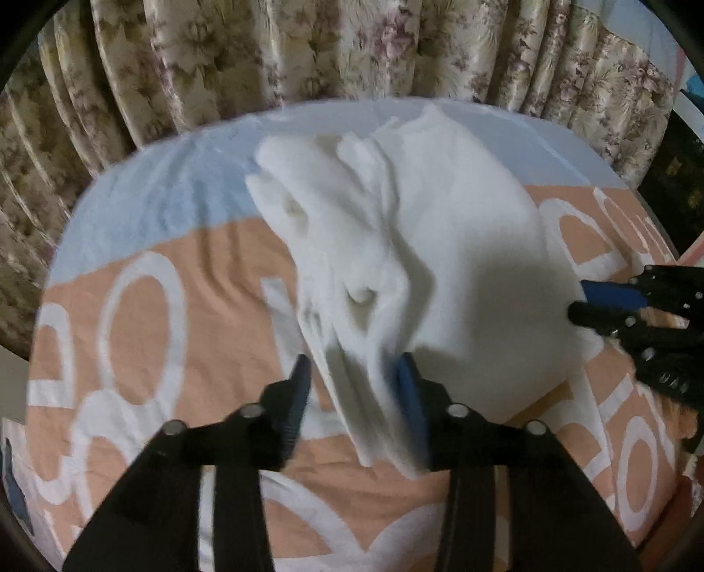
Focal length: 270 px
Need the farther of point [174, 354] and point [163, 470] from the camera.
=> Point [174, 354].
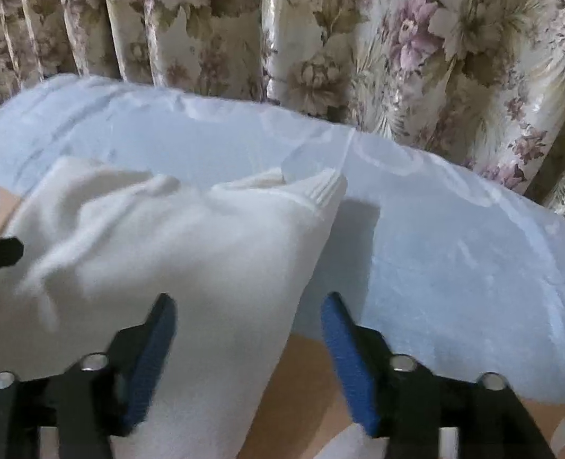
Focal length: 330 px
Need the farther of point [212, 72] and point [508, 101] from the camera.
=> Point [212, 72].
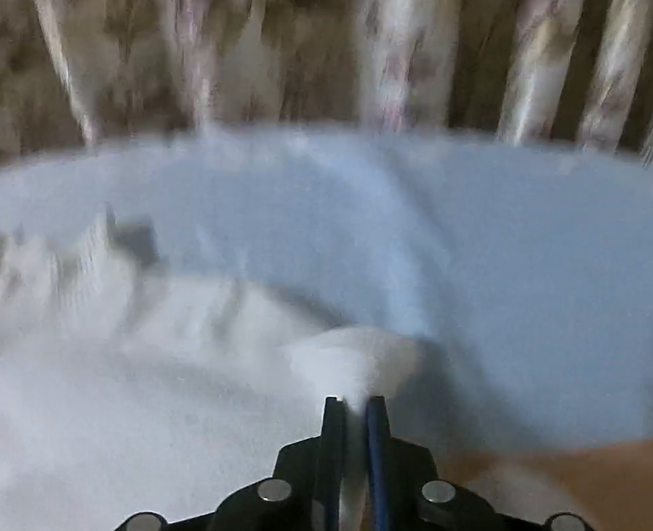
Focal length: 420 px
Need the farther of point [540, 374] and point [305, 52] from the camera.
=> Point [305, 52].
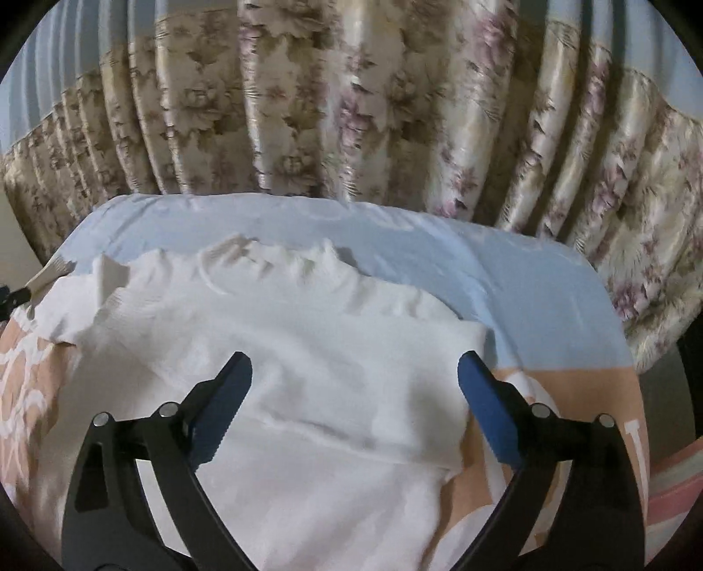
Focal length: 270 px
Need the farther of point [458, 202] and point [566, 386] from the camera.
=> Point [458, 202].
